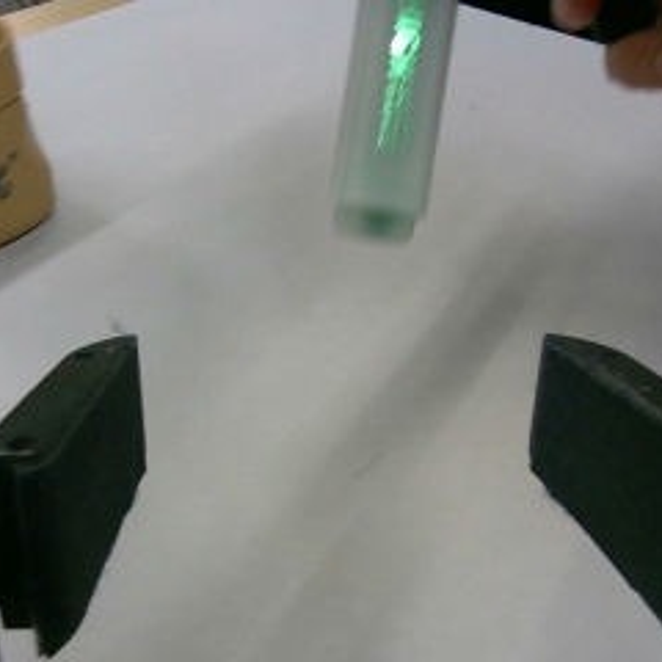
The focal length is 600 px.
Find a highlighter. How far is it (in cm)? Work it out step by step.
Position in the image: (404, 34)
Edge pixels: (343, 108), (438, 122)
Size in the image = √((438 - 343)² + (122 - 108)²) = 96 px
Physical size ≈ 2.4 cm
Depth = focal length · physical size / size in the image = 600 · 2.4 / 96 = 15.0 cm
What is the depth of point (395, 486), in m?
0.190
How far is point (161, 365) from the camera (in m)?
0.218
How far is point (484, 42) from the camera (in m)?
0.443
